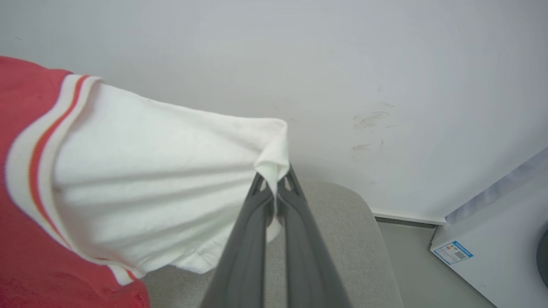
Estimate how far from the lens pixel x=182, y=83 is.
In camera coordinates, pixel x=182, y=83 has a depth of 48.1 cm.

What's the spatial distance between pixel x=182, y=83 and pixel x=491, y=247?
The distance from pixel x=182, y=83 to pixel x=491, y=247 is 102.1 cm.

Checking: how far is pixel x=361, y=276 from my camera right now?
From the viewpoint of this photo, pixel x=361, y=276 is 35.7 cm away.

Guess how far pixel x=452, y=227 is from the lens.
Looking through the camera, pixel x=452, y=227 is about 74.0 cm away.

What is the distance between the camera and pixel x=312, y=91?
Seen from the camera, pixel x=312, y=91 lies at a depth of 48.3 cm.

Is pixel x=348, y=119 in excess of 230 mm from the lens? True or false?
true

